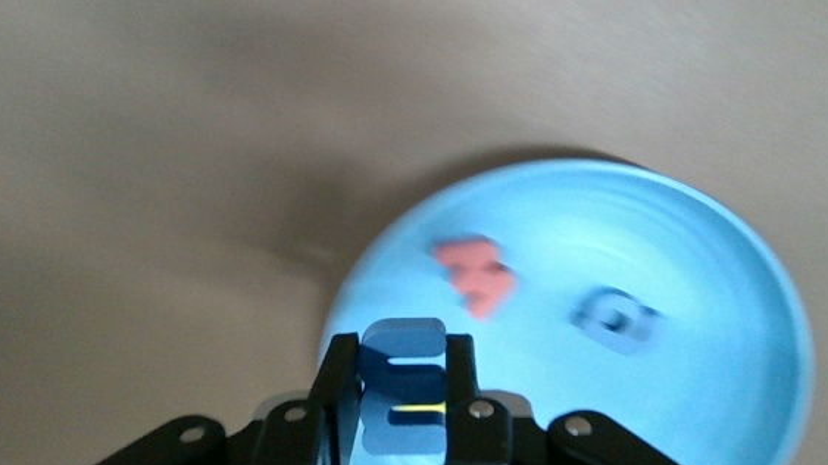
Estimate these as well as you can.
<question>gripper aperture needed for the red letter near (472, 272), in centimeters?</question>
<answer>about 2.3 cm</answer>
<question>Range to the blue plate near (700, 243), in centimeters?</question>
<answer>about 23.0 cm</answer>
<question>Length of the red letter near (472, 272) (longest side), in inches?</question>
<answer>about 1.3 in</answer>
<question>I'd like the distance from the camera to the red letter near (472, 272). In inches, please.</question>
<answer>about 9.2 in</answer>
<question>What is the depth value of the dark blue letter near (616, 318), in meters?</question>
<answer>about 0.243 m</answer>
